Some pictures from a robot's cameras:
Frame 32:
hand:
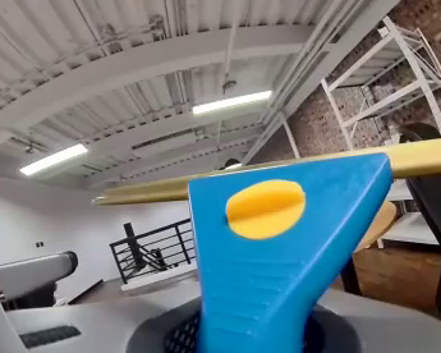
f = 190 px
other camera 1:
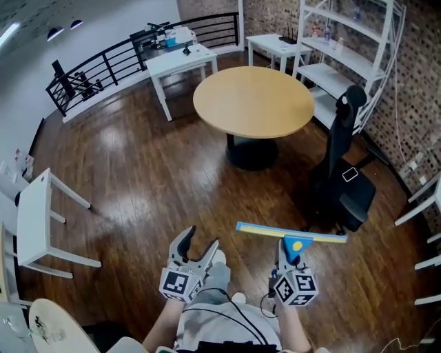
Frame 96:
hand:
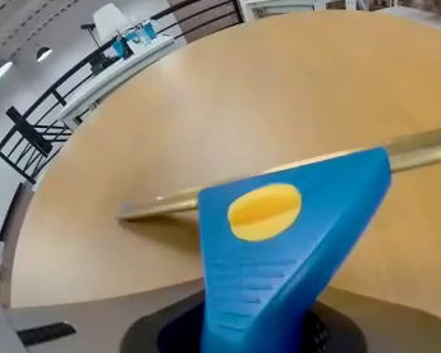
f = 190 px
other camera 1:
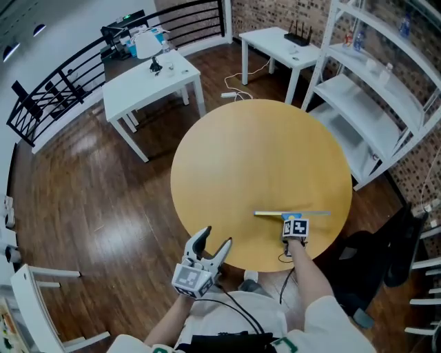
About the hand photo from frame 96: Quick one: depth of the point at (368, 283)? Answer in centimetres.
9 cm
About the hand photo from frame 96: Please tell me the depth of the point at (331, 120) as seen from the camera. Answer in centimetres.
17 cm
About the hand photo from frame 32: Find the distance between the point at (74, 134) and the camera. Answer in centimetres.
313 cm
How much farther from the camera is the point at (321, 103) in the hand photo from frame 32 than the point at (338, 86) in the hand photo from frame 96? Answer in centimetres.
268 cm
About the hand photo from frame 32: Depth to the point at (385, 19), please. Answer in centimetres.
88 cm
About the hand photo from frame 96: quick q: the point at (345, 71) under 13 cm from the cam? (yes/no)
no
